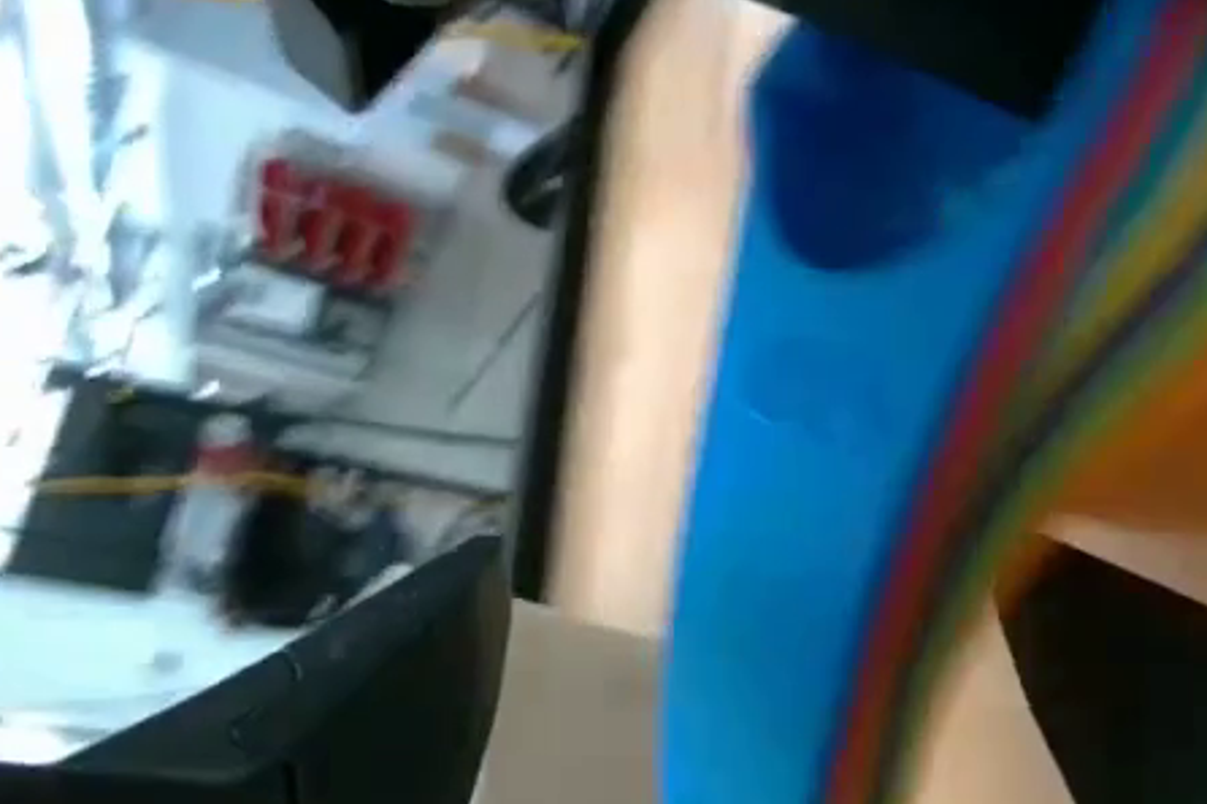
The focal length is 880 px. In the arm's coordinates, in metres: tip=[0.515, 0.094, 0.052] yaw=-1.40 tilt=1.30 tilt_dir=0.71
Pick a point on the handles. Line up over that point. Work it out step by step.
Handles: at (894, 523)
Where the gripper would land: (762, 575)
Error right in the picture ≈ 0.027 m
Error up in the picture ≈ -0.007 m, after correcting for the viewing angle (in raw pixels, the point is above the landing spot)
Picture right, in the arm's axes = (cos(yaw), sin(yaw)) = (cos(-1.40), sin(-1.40)) = (0.170, -0.985)
Picture up, in the arm's axes = (-sin(yaw), cos(yaw)) = (0.985, 0.170)
Move = error right × picture right + error up × picture up = 0.027 × (0.170, -0.985) + (-0.007) × (0.985, 0.170) = (-0.002, -0.028) m
Goal = tip + move = (0.515, 0.094) + (-0.002, -0.028) = (0.513, 0.066) m
Length of the move = √((-0.002)² + (-0.028)²) = 0.028 m
Already lined up (within 0.02 m)? 0.028 ≥ 0.02, so no
